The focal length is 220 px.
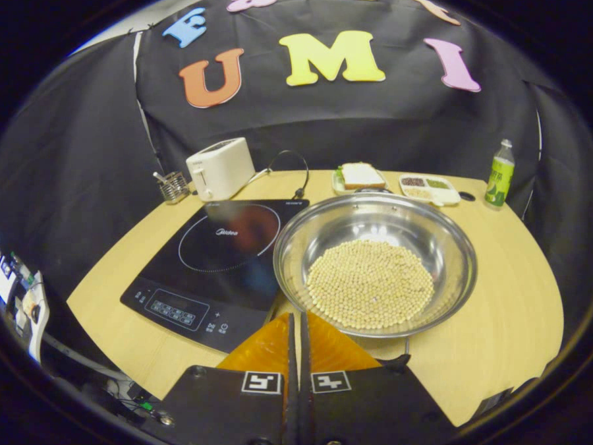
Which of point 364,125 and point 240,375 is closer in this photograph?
point 240,375

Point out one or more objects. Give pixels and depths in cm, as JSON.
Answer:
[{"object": "pot", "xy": [375, 264], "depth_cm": 29.6}, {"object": "induction cooktop", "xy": [213, 254], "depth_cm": 32.1}]

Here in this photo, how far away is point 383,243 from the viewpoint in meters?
0.329

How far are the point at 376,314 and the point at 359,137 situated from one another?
0.694 metres

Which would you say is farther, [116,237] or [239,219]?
[116,237]

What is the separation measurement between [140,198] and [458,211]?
1261mm

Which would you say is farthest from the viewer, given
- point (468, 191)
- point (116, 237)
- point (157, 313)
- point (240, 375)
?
point (116, 237)

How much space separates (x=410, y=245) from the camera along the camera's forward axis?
30.9cm

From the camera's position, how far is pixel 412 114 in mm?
588

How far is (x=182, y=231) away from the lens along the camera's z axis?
0.393 meters

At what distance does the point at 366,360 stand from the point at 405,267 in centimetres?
23.6

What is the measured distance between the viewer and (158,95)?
0.620 metres

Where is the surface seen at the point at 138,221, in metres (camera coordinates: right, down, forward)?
(-0.813, -0.019, 0.874)

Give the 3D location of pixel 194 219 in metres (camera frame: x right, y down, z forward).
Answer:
(-0.225, -0.010, 0.427)

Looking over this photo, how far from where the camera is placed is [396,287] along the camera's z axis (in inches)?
9.98

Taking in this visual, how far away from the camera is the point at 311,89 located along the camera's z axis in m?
0.640

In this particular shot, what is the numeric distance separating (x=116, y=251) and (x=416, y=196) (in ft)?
2.766

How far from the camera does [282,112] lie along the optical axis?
70.8 centimetres
